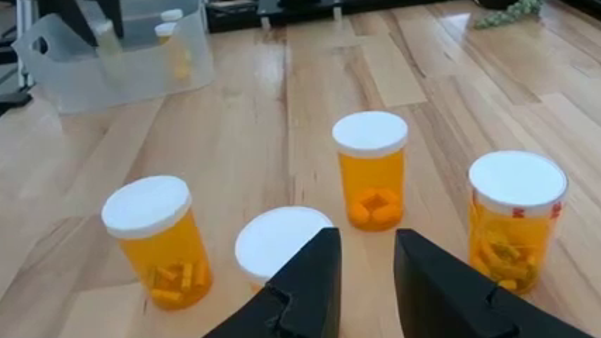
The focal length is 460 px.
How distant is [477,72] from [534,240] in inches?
11.96

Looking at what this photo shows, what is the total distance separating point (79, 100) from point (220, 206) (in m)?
0.27

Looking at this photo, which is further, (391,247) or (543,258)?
(391,247)

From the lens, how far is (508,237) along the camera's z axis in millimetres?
216

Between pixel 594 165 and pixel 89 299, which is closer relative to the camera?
pixel 89 299

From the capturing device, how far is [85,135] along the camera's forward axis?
473 millimetres

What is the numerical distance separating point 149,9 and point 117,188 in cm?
30.8

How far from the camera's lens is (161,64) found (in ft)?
1.66

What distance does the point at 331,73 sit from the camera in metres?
0.52

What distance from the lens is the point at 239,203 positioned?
0.34 metres

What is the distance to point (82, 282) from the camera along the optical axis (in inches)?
11.48

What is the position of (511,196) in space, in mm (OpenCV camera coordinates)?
(98, 13, 206)

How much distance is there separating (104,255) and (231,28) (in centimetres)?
47.8

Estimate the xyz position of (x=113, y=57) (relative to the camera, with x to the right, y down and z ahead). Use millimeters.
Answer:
(-196, -118, 491)

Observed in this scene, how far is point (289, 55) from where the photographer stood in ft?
1.91

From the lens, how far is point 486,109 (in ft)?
1.35

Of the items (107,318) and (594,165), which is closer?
(107,318)

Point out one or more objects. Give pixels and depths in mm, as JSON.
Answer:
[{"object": "orange walls", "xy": [370, 188], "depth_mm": 278}]
